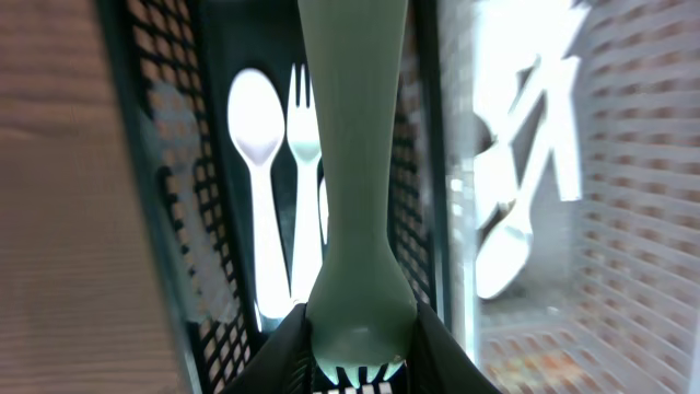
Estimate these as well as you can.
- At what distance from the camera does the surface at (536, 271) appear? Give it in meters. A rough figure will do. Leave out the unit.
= 0.26
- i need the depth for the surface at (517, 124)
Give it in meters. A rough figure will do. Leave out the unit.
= 0.24
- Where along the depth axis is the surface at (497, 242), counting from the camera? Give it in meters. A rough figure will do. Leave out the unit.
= 0.26
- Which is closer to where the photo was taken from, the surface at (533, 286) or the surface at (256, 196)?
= surface at (256, 196)
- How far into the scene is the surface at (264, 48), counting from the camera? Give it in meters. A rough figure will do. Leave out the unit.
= 0.21
